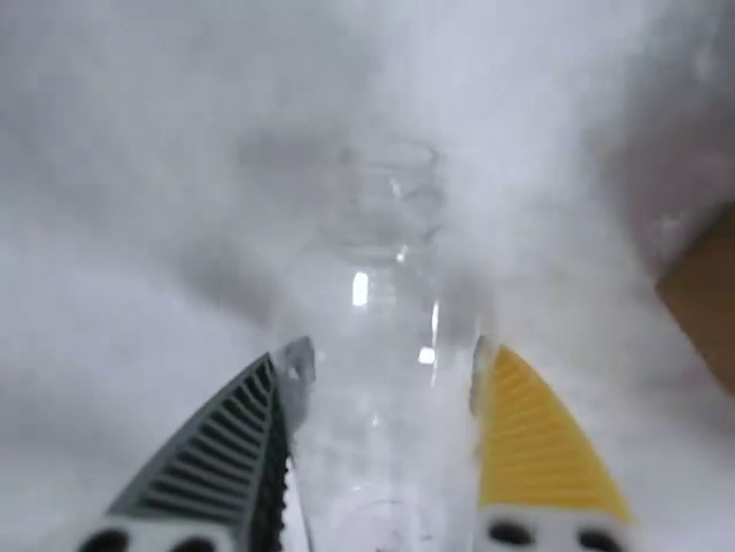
What's the camera's distance to the spot at pixel 673,396? Give it in mm. 138 millimeters
As seen in the photo, which lies farther from the camera: the spot at pixel 481,30 or the spot at pixel 207,240? The spot at pixel 207,240
Estimate depth: the spot at pixel 90,223. Give it in mm. 118 millimeters
